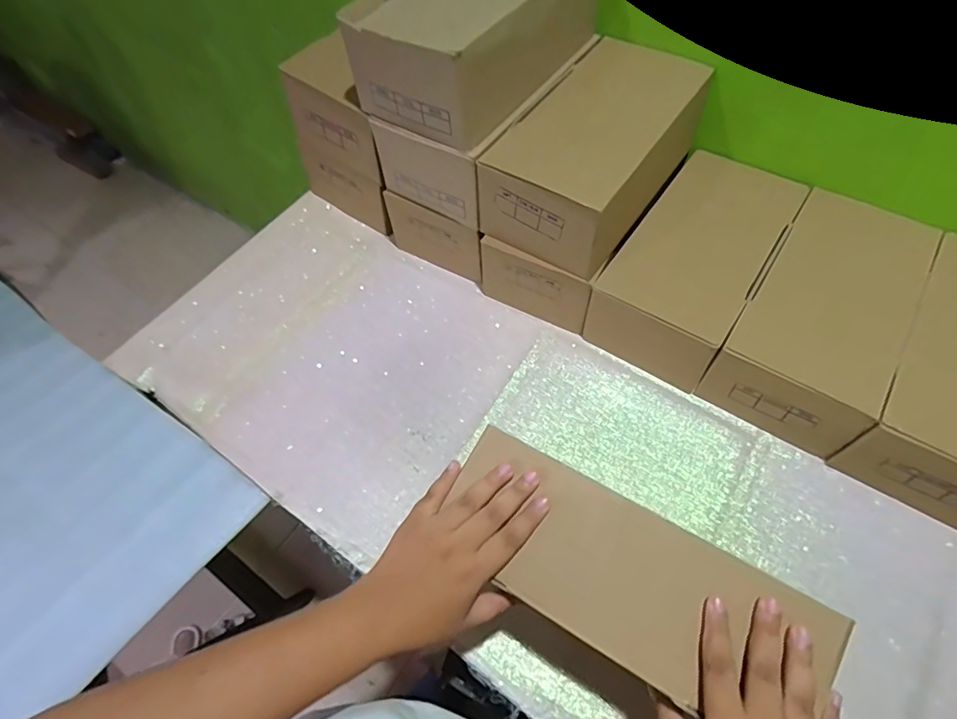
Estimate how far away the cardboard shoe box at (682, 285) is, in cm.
61.6
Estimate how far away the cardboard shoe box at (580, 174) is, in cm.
57.7
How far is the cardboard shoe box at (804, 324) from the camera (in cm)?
56.9
